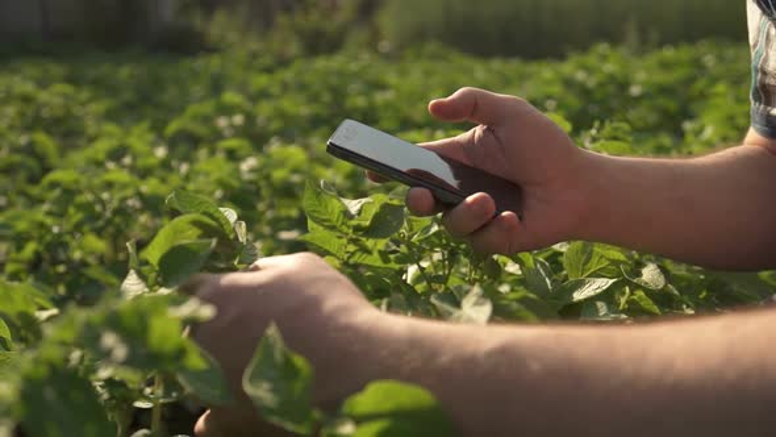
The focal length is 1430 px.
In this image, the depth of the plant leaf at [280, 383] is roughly 75.2 cm.
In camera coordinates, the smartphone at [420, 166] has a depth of 104.3 cm.
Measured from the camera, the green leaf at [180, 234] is 87.8 cm away.
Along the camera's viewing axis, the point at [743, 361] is 76.9 cm out.
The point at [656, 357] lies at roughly 77.6 cm from the camera.
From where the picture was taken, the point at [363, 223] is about 98.9 cm away.
